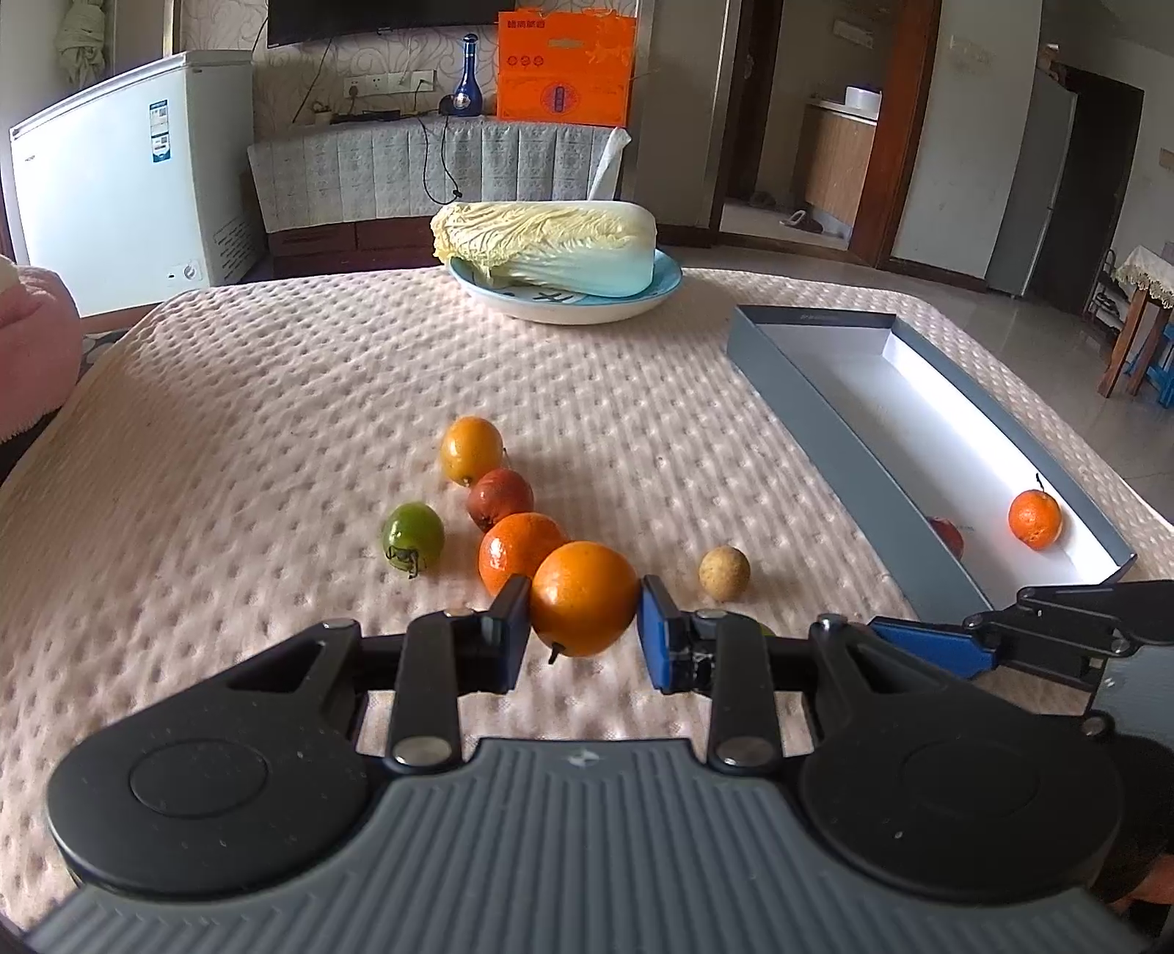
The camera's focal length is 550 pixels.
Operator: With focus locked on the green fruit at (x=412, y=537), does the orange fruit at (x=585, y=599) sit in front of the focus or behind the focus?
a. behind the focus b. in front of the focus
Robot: b. in front of the focus
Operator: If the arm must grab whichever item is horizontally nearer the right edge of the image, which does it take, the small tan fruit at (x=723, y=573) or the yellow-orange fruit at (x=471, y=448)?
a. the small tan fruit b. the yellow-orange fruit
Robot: a. the small tan fruit
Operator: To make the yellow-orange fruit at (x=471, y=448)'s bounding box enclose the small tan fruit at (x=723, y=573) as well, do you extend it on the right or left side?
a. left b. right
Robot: b. right
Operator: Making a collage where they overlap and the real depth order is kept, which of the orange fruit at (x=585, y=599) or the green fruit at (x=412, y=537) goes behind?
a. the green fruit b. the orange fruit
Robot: a. the green fruit
